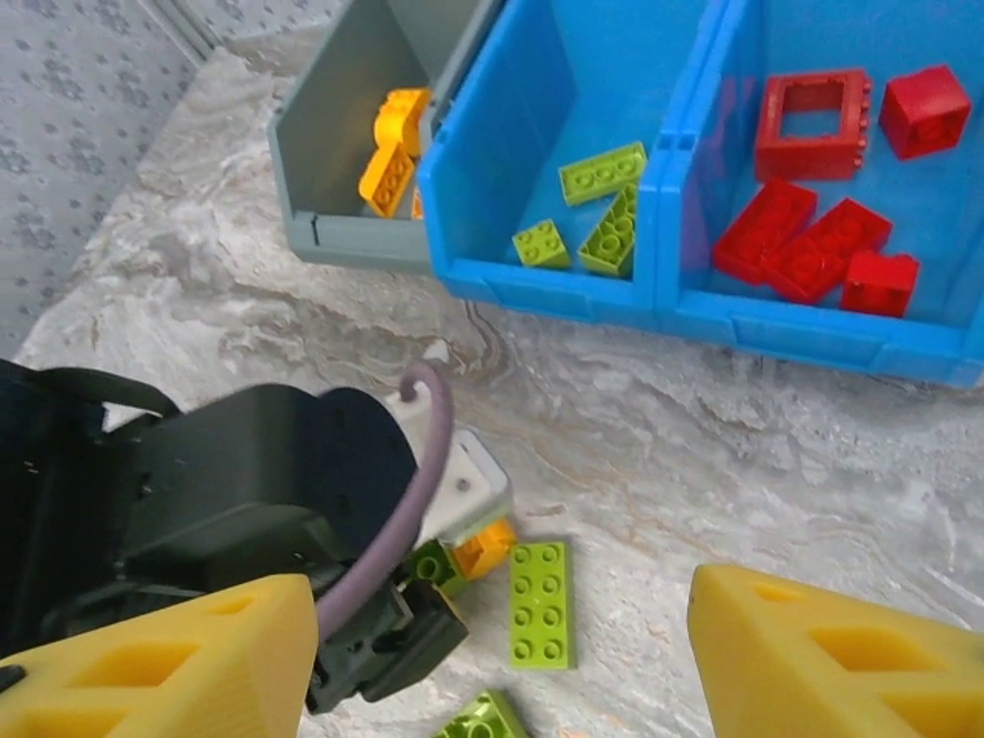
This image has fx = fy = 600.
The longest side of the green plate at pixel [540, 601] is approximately 6 cm.
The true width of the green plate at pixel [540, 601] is 3 cm.
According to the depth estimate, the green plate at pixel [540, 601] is 32 cm from the camera.
